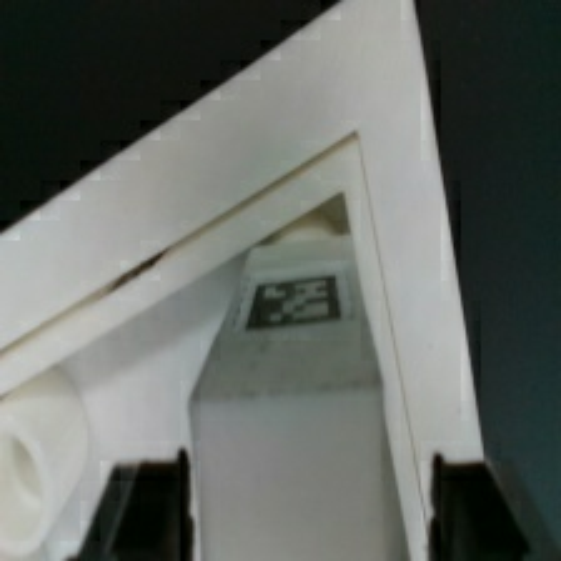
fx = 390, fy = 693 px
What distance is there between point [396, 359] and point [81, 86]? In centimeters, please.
Around 12.4cm.
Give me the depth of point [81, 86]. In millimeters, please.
The camera is 145mm from point [81, 86].
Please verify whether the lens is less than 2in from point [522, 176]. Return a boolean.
False
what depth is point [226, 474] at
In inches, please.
Maybe 2.9in.
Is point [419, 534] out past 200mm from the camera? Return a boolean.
False
